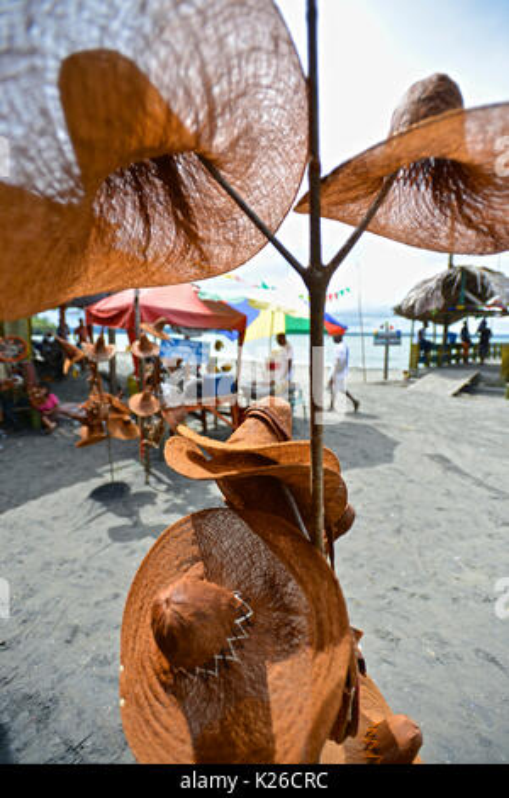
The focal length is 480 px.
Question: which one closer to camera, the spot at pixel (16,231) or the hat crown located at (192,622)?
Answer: Closer: the spot at pixel (16,231)

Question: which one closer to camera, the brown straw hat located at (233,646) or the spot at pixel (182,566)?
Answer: Closer: the brown straw hat located at (233,646)

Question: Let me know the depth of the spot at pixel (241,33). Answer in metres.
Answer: It's 0.697 metres away.

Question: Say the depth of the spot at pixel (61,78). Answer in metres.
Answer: The depth is 0.620 metres.

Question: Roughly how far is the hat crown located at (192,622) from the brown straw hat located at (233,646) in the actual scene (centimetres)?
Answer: roughly 12.5 centimetres

